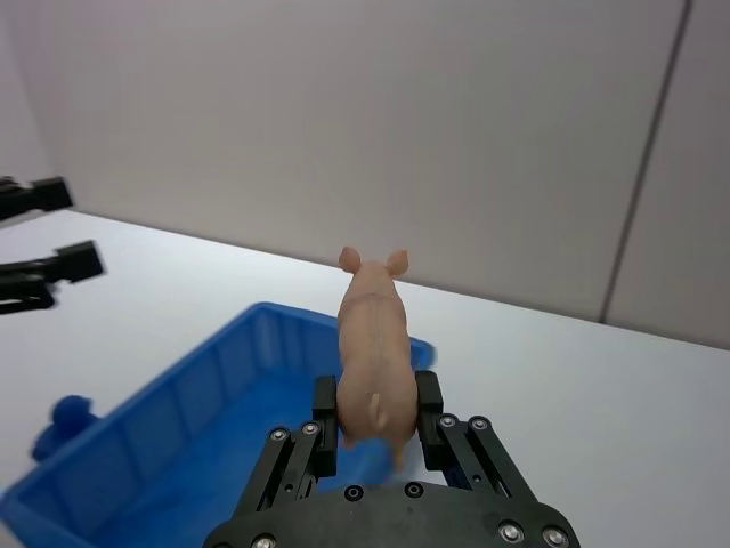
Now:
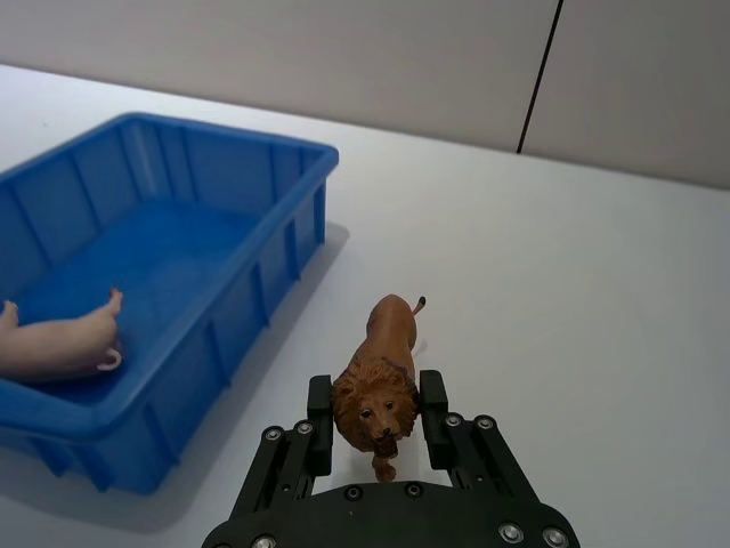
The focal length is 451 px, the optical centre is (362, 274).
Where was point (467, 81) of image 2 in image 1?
[547, 258]
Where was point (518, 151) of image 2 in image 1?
[601, 321]
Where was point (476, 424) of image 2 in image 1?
on the gripper
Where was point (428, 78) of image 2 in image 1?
[510, 254]
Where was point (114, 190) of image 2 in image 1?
[241, 367]
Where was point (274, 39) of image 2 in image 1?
[372, 218]
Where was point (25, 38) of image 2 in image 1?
[173, 211]
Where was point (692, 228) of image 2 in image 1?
out of view
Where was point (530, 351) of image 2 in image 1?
out of view
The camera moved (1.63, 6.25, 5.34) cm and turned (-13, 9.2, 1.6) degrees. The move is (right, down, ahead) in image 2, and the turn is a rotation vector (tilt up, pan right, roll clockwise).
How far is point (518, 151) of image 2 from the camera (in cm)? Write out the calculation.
In image 1: (601, 321)
Lens distortion: small
Without the rotation = (601, 321) rotated by (13, -9.2, -1.6) degrees = (515, 213)
Shift in y = 213 - 151 = 62 px
Pixels from centre = 213 - 274 = -61 px
Depth = (focal length * move down - pixels from centre * move ahead) / shift = (451 * 6.25 - (-61) * 5.34) / 62 = (2818.75 - (-325.74)) / 62 = 3144.49 / 62 = 50.7 cm
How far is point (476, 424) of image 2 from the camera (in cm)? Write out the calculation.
In image 1: it moves with the camera, so can't triangulate
Depth by eye ~ 14.6 cm
